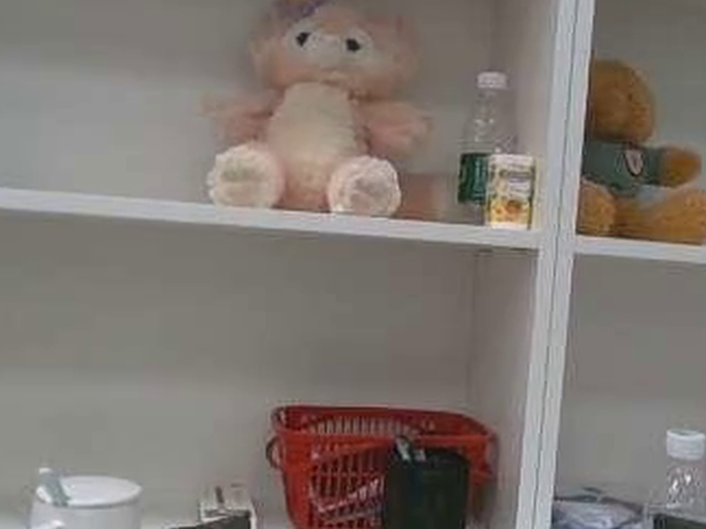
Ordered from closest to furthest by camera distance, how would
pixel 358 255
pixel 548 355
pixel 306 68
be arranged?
1. pixel 548 355
2. pixel 306 68
3. pixel 358 255

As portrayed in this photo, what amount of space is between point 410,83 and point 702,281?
1.583 ft

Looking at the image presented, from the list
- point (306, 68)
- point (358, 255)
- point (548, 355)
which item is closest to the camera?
point (548, 355)

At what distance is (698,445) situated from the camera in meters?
0.676

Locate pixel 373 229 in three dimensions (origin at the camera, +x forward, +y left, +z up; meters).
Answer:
(0.848, -0.021, 0.033)

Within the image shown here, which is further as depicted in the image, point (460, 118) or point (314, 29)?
point (460, 118)

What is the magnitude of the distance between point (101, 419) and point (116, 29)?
46.6cm

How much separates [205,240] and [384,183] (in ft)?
0.965

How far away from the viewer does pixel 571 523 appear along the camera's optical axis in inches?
35.22

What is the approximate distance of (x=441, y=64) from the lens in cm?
109.5

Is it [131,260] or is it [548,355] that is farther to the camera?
[131,260]

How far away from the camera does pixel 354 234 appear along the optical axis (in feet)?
2.795

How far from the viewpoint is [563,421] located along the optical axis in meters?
1.132

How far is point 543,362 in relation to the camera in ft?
2.878

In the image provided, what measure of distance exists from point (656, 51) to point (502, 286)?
414 mm

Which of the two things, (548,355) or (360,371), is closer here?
(548,355)

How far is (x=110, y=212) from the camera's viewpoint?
0.816 meters

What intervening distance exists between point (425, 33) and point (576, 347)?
1.485 ft

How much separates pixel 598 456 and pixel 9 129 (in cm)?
85.4

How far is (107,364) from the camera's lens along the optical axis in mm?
1051

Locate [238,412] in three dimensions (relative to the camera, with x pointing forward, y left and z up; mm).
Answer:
(1072, 142, -187)

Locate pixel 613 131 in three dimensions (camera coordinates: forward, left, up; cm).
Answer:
(103.1, -31.6, 16.1)

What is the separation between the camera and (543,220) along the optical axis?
0.877 meters
